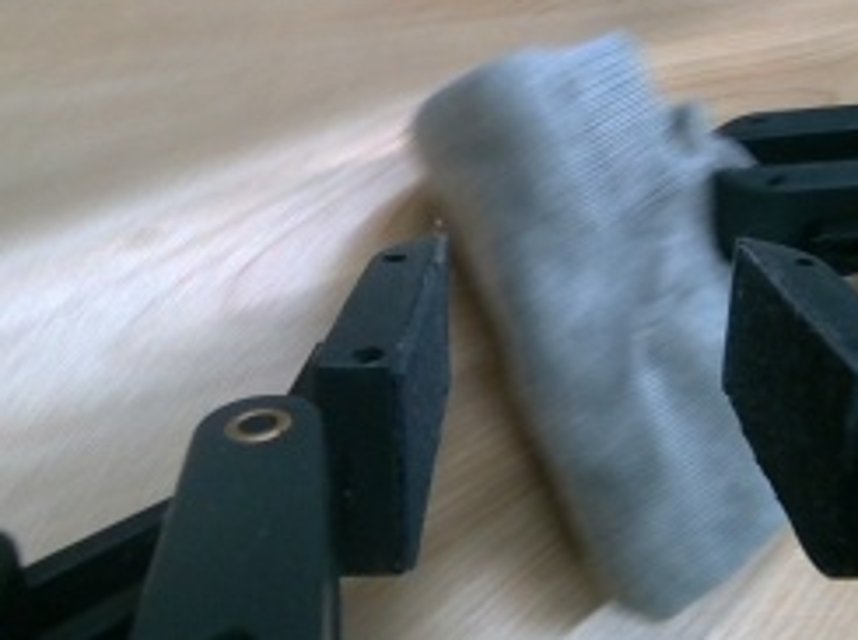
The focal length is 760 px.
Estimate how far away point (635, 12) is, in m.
0.210
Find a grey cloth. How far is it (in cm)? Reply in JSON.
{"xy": [572, 162], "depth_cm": 12.6}
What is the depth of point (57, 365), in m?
0.096
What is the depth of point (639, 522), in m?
0.114
